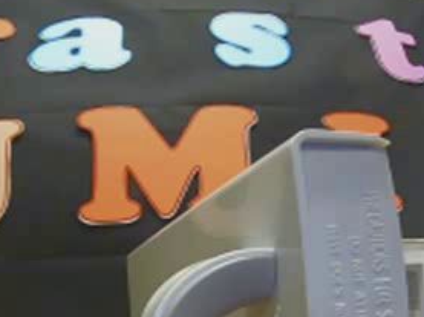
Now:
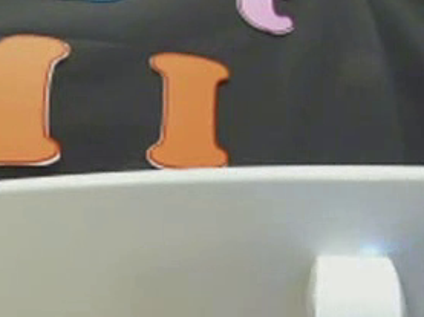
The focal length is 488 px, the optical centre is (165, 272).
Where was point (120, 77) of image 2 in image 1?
hidden
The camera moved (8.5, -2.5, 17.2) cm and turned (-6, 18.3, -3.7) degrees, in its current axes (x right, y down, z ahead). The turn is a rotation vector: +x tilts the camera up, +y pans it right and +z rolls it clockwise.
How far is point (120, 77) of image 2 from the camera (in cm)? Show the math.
Same point in image 1: hidden, so can't triangulate
Estimated depth ≈ 77.3 cm
